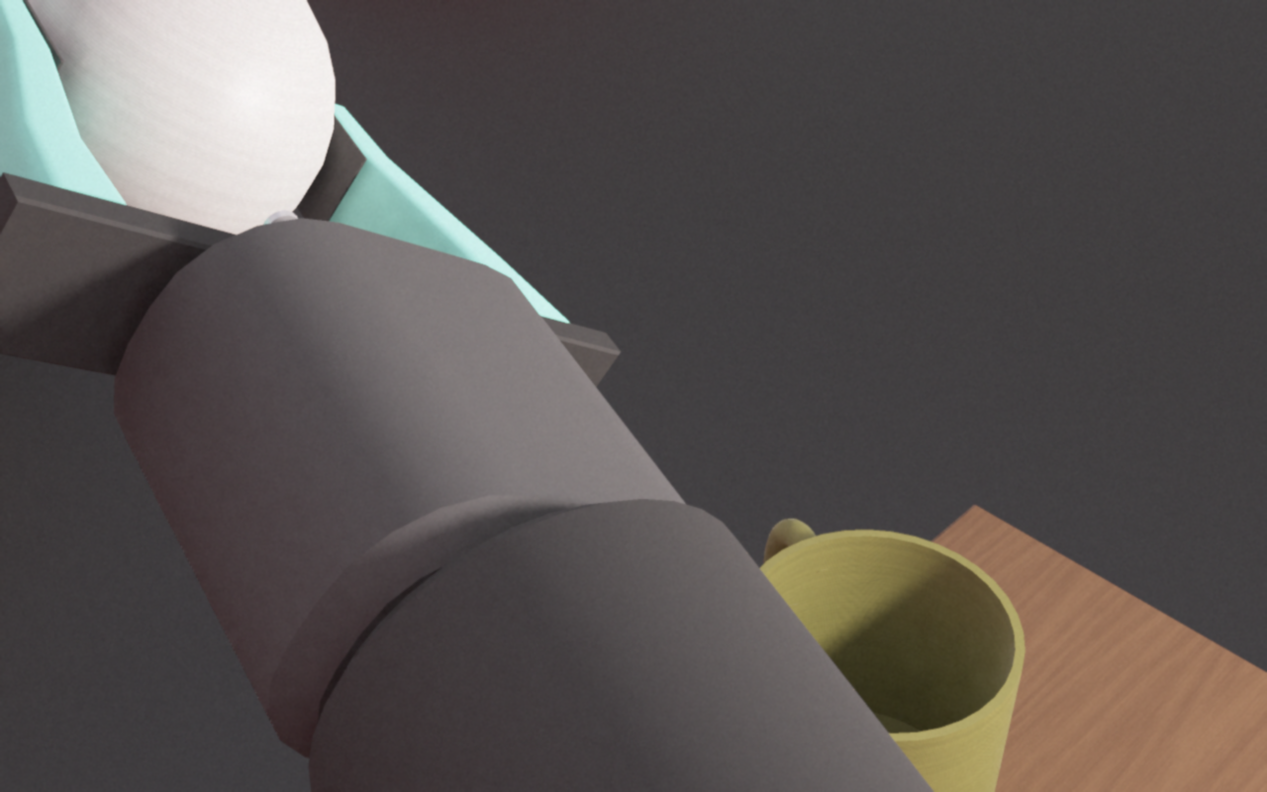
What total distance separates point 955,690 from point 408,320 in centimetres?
45.1

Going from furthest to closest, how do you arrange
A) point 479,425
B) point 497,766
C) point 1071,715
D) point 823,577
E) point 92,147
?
point 1071,715 > point 823,577 > point 92,147 > point 479,425 > point 497,766

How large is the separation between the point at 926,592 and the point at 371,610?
449mm

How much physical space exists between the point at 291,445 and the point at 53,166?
0.053 metres

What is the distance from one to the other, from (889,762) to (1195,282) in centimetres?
188.2

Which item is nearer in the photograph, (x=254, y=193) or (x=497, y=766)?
(x=497, y=766)

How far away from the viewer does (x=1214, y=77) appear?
7.603ft

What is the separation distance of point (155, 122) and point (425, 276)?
6.1 cm

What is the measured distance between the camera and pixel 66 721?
148.1cm

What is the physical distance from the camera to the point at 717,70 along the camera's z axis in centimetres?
230.7

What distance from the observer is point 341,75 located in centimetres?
227.9

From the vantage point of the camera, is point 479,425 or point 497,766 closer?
point 497,766

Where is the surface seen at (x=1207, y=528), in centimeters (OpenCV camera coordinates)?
(52.2, 12.0, 168.1)

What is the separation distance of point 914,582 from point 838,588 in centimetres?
2.6

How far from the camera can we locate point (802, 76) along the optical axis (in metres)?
2.299

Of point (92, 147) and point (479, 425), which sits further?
point (92, 147)

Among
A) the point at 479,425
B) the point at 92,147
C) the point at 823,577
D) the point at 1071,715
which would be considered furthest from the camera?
the point at 1071,715

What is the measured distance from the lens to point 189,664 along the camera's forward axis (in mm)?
1530

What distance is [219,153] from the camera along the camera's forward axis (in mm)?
284

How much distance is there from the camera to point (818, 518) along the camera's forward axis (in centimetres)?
168.1

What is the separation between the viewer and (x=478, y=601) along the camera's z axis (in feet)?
0.645

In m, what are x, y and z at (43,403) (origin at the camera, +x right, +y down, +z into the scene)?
(-0.571, 0.007, 1.785)

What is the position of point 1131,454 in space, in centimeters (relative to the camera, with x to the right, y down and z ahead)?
(47.4, 5.6, 175.8)
